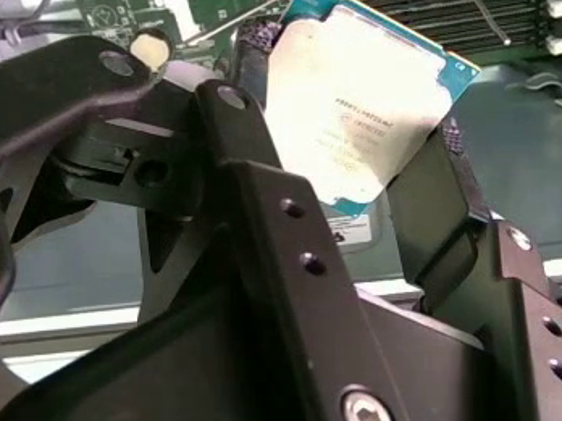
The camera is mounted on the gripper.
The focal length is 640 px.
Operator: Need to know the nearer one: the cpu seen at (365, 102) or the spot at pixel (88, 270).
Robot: cpu seen at (365, 102)
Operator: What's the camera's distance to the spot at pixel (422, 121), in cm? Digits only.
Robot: 14.6
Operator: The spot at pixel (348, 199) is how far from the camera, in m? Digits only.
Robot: 0.157
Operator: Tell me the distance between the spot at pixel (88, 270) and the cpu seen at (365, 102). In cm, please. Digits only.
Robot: 15.6
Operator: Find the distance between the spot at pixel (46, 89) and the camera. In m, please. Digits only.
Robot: 0.093
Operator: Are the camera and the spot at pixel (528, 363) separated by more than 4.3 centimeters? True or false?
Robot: true
